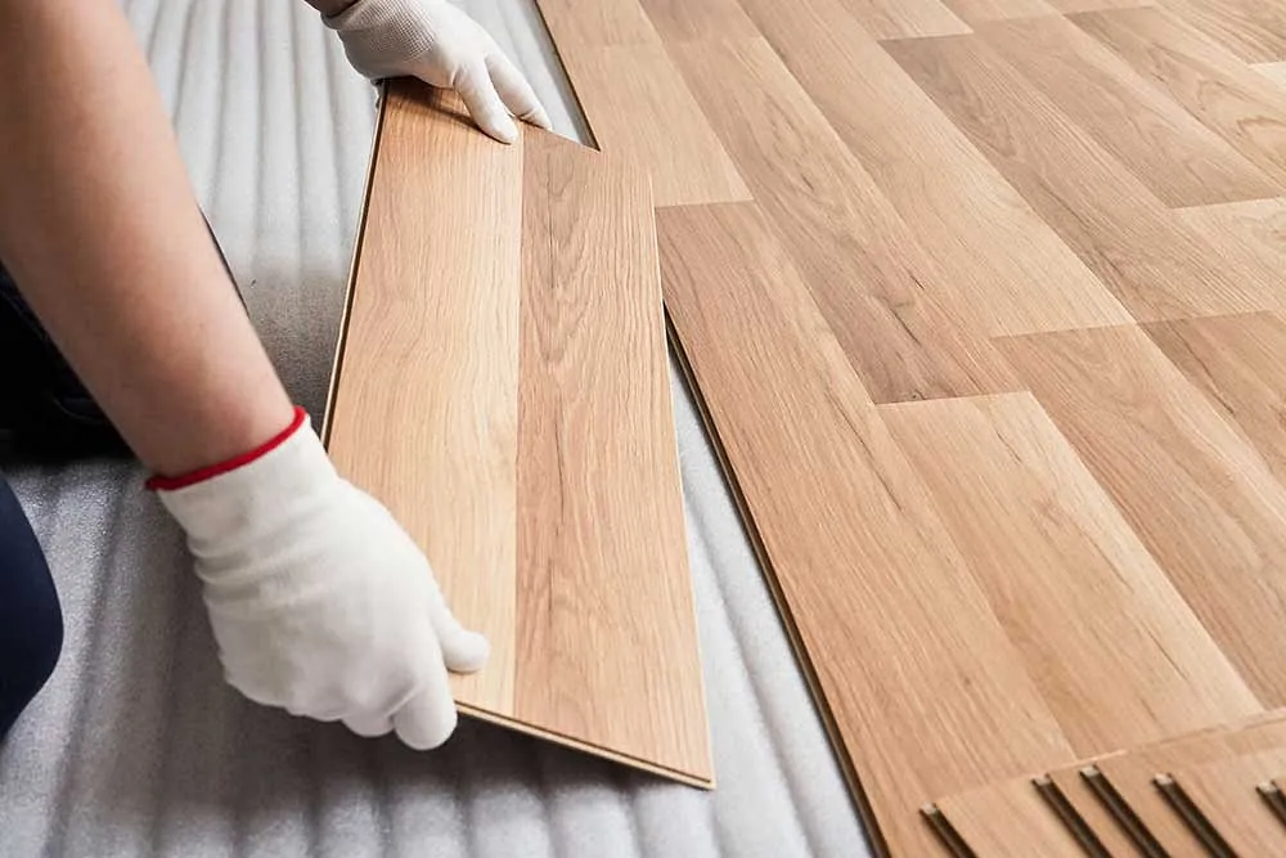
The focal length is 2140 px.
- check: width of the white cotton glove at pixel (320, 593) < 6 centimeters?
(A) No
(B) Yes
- (A)
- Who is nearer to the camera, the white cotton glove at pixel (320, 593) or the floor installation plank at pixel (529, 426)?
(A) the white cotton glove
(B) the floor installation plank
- (A)
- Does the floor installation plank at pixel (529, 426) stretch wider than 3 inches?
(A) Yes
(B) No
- (A)
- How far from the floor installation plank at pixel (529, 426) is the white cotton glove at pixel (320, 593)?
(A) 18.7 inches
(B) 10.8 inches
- (B)
